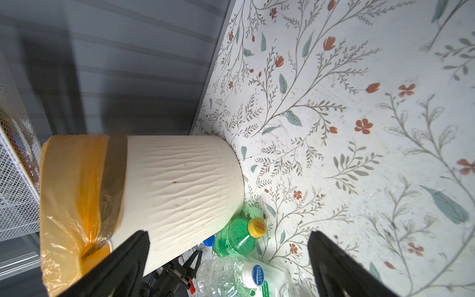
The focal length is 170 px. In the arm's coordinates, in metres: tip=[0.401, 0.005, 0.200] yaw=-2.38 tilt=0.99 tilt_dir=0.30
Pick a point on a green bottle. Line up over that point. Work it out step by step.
Green bottle: pixel (236, 238)
Where the gripper would land: (349, 179)
Offset right in the image ≈ -0.161 m
Offset up in the image ≈ -0.135 m
Image right, in the arm's axes = (cos(yaw), sin(yaw)) = (cos(-2.38), sin(-2.38)) = (-0.724, -0.690)
Image up, in the arm's axes = (-sin(yaw), cos(yaw)) = (0.690, -0.724)
Move = offset right · image right + offset up · image up = -0.161 · (-0.724, -0.690) + (-0.135) · (0.690, -0.724) = (0.023, 0.209) m
New position = tip + move = (0.401, 0.005) + (0.023, 0.209) = (0.424, 0.214) m
Distance to move = √(0.023² + 0.209²) = 0.210 m
Lined up to begin with (within 0.02 m)? 0.210 ≥ 0.02, so no
